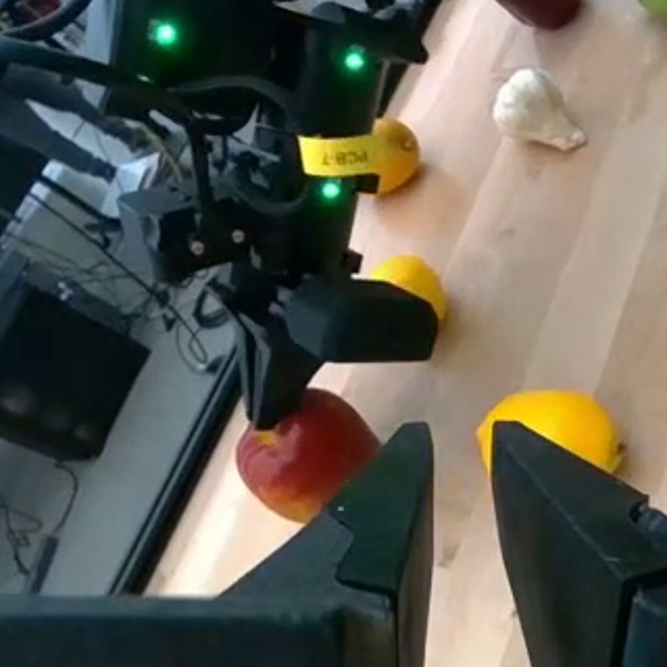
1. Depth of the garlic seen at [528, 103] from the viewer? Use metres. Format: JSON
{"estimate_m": 0.454}
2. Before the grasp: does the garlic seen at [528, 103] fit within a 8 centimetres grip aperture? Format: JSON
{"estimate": true}
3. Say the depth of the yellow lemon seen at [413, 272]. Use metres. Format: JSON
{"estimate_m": 0.438}
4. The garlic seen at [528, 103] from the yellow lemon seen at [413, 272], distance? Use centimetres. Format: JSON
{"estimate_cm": 14.0}
